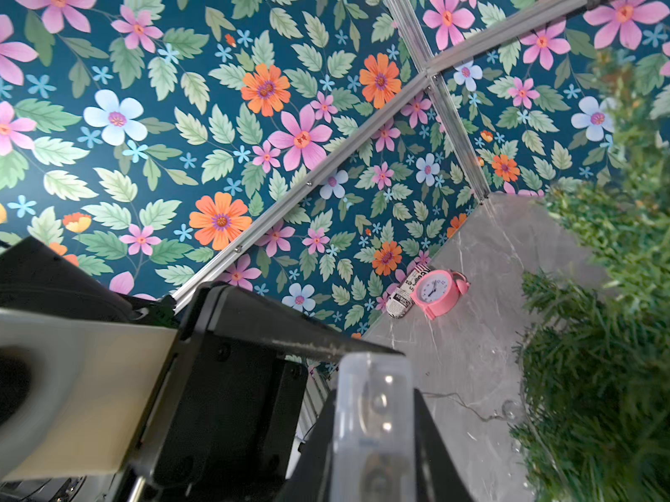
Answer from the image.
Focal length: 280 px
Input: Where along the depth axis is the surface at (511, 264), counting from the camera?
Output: 61.7 cm
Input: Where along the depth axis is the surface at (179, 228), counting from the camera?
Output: 62.0 cm
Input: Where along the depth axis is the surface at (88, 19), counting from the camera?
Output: 50.5 cm
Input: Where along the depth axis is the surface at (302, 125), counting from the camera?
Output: 65.9 cm
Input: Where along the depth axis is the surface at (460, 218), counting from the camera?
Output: 89.8 cm
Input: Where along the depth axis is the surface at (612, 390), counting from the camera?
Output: 13.9 cm
